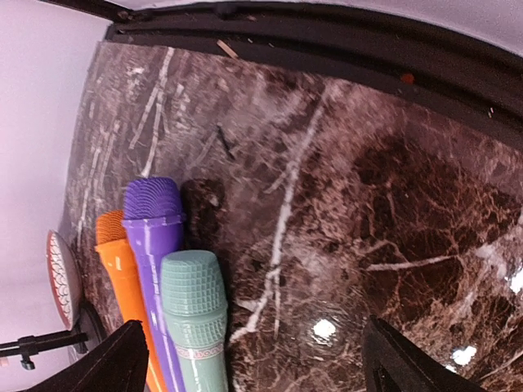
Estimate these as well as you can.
In the camera's view, which way, left or right, should the purple microphone located at x=153, y=211 be pushed to move it toward the gripper? Answer: right
If someone blew on the orange microphone located at x=115, y=251 from the side facing the middle of the photo, which way would it drift in the image, left or right? Answer: left
If the orange microphone located at x=115, y=251 is the target, is a leftward correction in the camera view the wrong move? Answer: no
Would a person facing the camera need to reach to their left to get the purple microphone located at x=153, y=211? Answer: no
